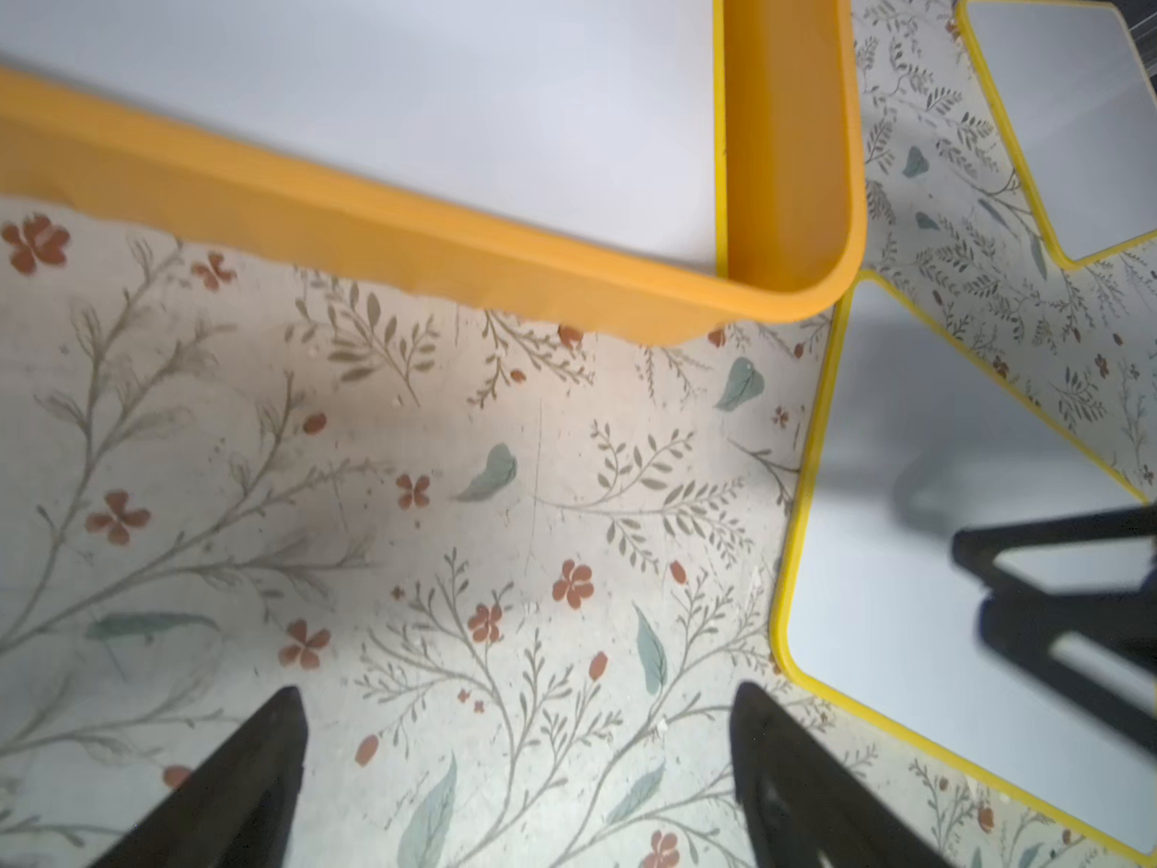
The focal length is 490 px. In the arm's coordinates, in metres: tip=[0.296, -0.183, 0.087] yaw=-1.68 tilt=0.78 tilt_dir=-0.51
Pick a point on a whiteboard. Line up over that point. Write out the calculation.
Whiteboard: pixel (941, 456)
Going straight down, the gripper lands at: (434, 645)
Gap right in the picture ≈ 0.282 m
Gap up in the picture ≈ 0.077 m
Picture right, in the arm's axes = (cos(yaw), sin(yaw)) = (cos(-1.68), sin(-1.68)) = (-0.109, -0.994)
Picture up, in the arm's axes = (-sin(yaw), cos(yaw)) = (0.994, -0.109)
Move = gap right * picture right + gap up * picture up = 0.282 * (-0.109, -0.994) + 0.077 * (0.994, -0.109) = (0.046, -0.289) m
Target = tip + move = (0.296, -0.183) + (0.046, -0.289) = (0.342, -0.472) m
Distance to move = sqrt(0.046^2 + (-0.289)^2) = 0.293 m
Already lined up (within 0.02 m)? 0.293 >= 0.02, so no
